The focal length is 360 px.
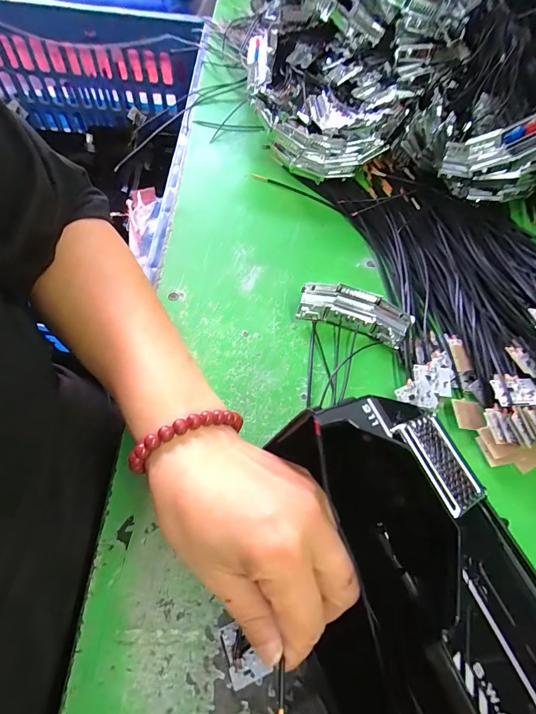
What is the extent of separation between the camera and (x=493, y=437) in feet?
0.951

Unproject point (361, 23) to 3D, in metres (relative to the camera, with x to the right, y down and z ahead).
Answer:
(0.099, -0.350, 0.383)

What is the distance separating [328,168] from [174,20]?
1.754ft

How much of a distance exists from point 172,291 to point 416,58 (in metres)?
0.346

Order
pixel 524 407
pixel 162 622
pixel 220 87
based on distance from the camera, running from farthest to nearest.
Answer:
1. pixel 220 87
2. pixel 524 407
3. pixel 162 622

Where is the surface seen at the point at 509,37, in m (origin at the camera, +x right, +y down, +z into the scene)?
(0.231, -0.307, 0.350)

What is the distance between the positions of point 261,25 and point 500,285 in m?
0.477

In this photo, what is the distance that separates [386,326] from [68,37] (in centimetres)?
89.2

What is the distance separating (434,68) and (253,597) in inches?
19.60

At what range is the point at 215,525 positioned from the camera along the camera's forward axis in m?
0.160

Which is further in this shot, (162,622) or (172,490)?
(162,622)

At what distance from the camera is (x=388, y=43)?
1.244ft

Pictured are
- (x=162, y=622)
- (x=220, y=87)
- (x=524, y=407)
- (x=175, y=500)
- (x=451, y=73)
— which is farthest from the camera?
(x=220, y=87)

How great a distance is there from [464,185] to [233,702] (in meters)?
0.479

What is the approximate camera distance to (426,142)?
1.326ft

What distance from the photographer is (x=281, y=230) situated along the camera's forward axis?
1.297ft

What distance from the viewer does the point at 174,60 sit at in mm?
725

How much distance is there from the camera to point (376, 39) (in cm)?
38.8

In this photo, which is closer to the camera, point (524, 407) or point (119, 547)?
point (119, 547)

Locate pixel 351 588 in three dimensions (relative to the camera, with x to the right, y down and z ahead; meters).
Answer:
(0.039, 0.108, 0.170)

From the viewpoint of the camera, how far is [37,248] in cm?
22.2

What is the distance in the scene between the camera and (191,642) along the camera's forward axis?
0.746ft
